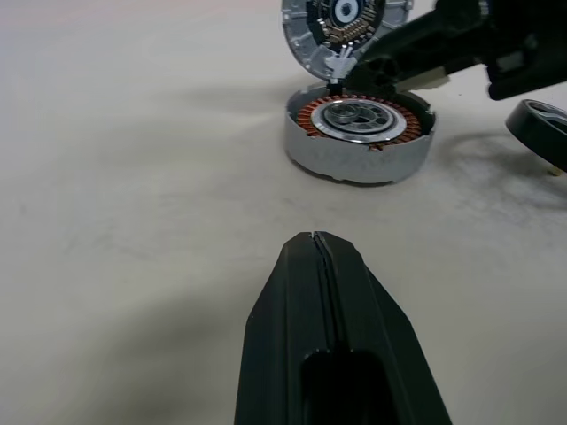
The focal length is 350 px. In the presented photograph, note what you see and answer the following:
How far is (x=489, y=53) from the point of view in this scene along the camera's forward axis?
143mm

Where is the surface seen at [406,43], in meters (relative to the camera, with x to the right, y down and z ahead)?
(0.057, -0.078, 0.159)

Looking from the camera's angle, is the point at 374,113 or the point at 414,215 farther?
the point at 374,113

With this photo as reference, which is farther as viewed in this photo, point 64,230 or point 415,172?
point 415,172

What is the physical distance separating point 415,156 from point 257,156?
0.318 feet

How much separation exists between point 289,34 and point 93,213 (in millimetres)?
161

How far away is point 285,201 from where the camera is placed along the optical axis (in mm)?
194

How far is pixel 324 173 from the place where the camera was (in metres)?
0.204

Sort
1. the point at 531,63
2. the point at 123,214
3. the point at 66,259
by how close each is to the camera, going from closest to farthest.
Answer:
the point at 531,63 < the point at 66,259 < the point at 123,214

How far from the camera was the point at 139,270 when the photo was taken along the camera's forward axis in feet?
0.513

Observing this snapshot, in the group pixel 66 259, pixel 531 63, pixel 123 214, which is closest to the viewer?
pixel 531 63

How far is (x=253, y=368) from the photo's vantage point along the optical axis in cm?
6.0

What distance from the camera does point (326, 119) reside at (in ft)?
0.716

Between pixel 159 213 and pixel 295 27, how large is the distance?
146 millimetres

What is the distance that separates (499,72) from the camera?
144mm

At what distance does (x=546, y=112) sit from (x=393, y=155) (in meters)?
0.119

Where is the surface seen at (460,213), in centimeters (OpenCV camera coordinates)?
(9.6, 0.0, 18.6)

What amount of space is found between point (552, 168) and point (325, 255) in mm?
216

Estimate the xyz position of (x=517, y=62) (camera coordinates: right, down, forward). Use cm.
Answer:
(9.5, -6.1, 13.8)

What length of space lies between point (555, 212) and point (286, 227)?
0.481 feet

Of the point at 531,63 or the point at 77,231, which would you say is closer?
the point at 531,63

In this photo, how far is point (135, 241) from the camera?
0.556 ft

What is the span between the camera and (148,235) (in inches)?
6.82
